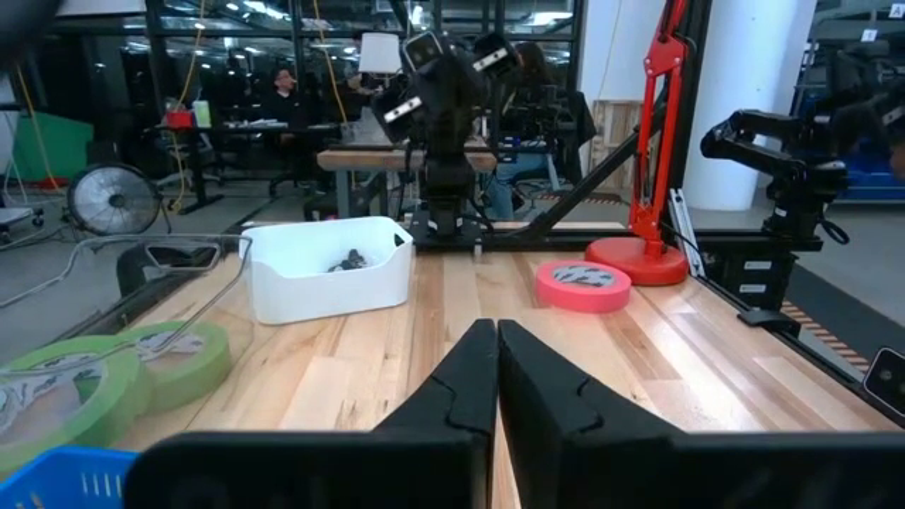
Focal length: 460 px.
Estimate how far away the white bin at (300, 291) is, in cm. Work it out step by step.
Real size ~ 17.9 cm
Opposite edges: (250, 277), (410, 259)
Apparent size = sqrt((410 - 250)**2 + (277 - 259)**2) = 161 px
Depth = focal length * real size / apparent size = 460 * 17.9 / 161 = 51.1 cm
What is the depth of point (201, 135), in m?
4.093
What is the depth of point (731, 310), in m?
0.563
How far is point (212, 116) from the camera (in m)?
3.953
